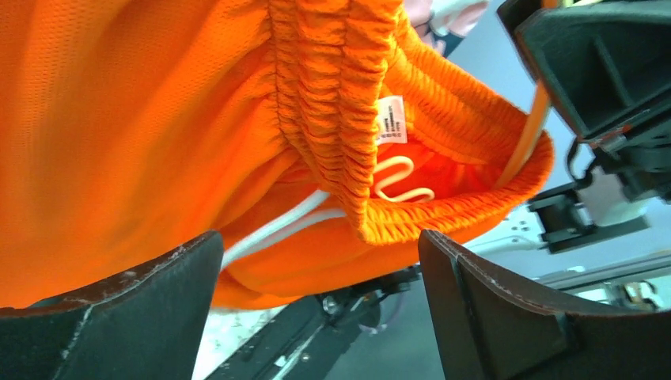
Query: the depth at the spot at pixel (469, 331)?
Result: 96 mm.
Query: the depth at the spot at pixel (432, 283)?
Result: 130 mm.
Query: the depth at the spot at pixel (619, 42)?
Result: 151 mm.
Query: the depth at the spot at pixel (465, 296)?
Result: 98 mm.
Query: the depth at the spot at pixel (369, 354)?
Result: 601 mm.
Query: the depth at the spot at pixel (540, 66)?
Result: 153 mm.
